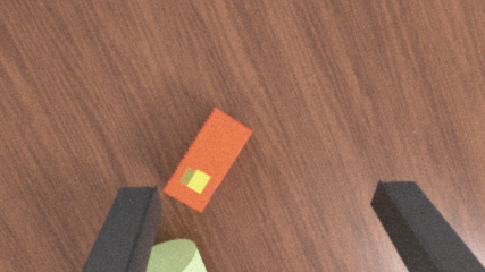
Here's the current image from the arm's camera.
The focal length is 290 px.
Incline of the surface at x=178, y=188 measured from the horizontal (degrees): 0
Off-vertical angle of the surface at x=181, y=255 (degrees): 0
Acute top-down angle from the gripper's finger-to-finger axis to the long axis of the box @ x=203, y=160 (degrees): 57
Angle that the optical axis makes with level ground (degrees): 82
